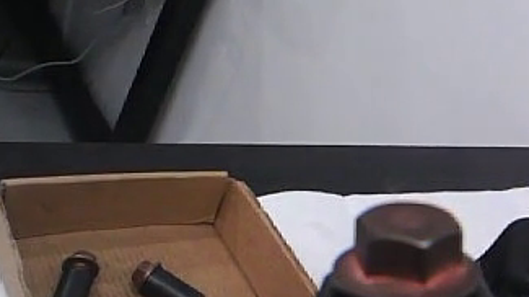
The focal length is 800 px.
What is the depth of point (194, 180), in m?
0.545
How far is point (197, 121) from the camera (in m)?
1.456
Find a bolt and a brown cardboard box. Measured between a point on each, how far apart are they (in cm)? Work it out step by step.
Bolt: pixel (410, 242), depth ~ 9.8 cm
Brown cardboard box: pixel (218, 242), depth ~ 55.7 cm
Offset across the image ~ 14.2 cm
Depth offset = 55.7 - 9.8 = 45.9 cm
Distance = sqrt(offset across the image**2 + depth offset**2) = sqrt(14.2**2 + 45.9**2) = 48.0 cm
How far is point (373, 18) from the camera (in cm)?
110.3
